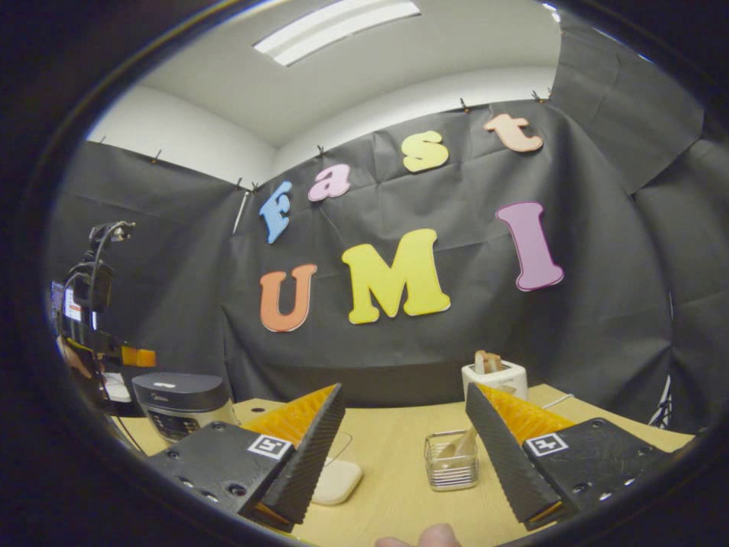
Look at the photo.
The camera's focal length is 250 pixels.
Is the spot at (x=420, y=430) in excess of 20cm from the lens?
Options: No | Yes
Yes
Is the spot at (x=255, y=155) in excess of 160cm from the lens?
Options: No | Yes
Yes
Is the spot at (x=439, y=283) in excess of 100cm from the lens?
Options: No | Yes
No
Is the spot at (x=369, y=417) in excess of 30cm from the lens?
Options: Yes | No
Yes
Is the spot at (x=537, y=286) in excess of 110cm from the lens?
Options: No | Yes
No
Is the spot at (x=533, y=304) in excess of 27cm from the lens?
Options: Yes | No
Yes
